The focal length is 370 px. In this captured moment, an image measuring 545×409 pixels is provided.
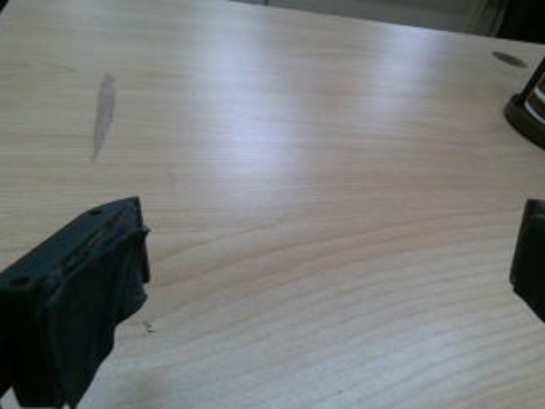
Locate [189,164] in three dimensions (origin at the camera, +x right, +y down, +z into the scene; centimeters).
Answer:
(-4.3, -2.1, 19.5)

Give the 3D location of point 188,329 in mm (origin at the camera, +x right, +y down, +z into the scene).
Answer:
(-29, 43, 129)

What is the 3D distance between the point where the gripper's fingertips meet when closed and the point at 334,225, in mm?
68

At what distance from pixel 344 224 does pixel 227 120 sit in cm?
10.3

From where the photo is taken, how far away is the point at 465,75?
15.22 inches

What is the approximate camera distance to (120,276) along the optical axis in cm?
7.9

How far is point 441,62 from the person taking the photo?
403mm

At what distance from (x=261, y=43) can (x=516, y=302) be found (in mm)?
288

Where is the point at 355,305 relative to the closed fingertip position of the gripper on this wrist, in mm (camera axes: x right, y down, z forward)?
(18, 33, 34)

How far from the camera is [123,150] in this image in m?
0.194

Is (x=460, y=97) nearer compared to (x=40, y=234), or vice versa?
(x=40, y=234)

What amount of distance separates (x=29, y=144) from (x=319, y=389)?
17.4cm

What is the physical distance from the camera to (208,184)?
0.186m

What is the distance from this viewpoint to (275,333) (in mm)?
133

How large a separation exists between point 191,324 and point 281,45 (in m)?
0.291

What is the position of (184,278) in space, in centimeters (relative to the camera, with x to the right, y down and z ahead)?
(-3.3, 2.8, 14.4)

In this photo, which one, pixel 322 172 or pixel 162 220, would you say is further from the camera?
pixel 322 172

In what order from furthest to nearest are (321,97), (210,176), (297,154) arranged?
1. (321,97)
2. (297,154)
3. (210,176)

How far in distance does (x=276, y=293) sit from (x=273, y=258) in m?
0.018

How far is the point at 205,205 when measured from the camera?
17.5cm

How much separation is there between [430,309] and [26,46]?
296mm

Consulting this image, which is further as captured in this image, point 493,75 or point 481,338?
point 493,75

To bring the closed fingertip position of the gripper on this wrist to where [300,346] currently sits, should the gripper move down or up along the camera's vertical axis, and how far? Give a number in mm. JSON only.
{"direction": "down", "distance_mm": 43}

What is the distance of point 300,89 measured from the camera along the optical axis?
28.3cm

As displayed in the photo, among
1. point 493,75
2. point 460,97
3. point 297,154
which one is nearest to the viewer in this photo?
point 297,154

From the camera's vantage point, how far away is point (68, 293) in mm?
64

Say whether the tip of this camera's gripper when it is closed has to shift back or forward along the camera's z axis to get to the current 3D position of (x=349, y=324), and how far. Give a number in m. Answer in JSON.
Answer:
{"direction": "forward", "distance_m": 0.028}
